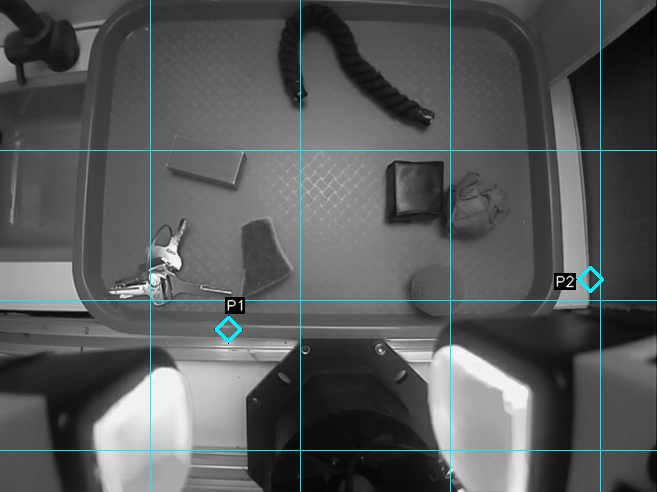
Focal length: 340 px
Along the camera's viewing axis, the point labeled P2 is 32.6 centimetres out.
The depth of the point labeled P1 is 27.5 centimetres.
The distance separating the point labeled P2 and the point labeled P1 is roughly 34.6 centimetres.
